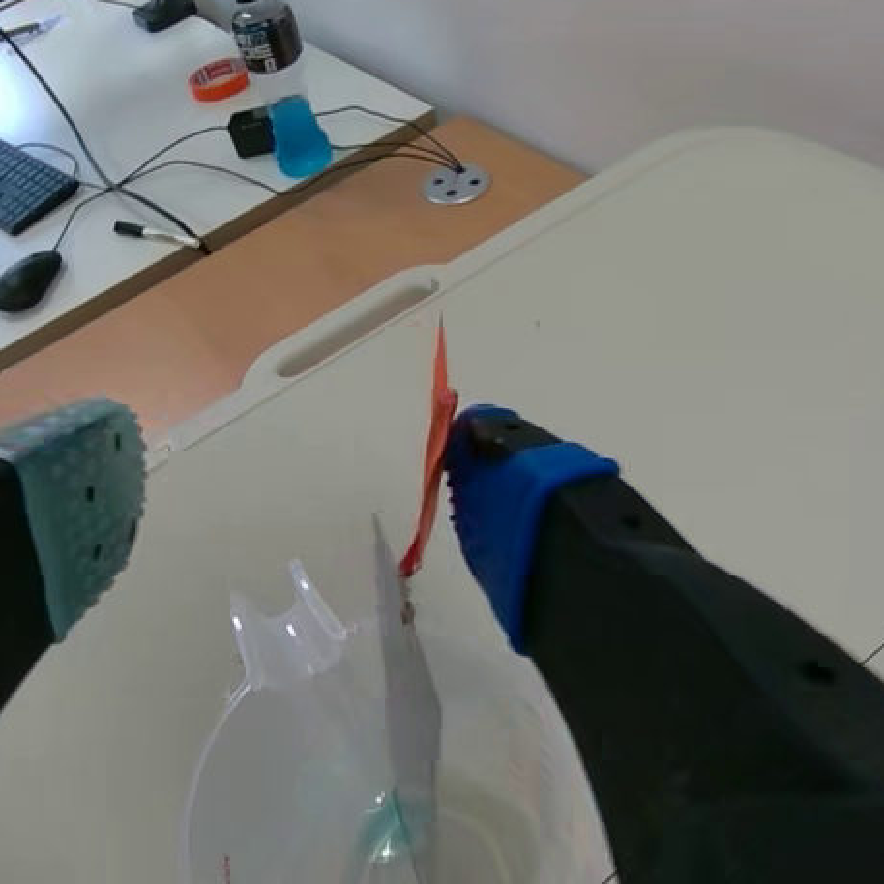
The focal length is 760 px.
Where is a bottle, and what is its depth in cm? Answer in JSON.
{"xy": [265, 28], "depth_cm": 80.8}
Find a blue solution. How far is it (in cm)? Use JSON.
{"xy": [304, 149], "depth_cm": 94.5}
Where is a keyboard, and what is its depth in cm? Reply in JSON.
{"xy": [2, 182], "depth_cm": 109.1}
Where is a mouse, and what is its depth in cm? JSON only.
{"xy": [20, 289], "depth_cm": 88.4}
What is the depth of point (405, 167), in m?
0.928
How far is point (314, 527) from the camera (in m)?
0.339
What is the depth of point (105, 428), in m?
0.126
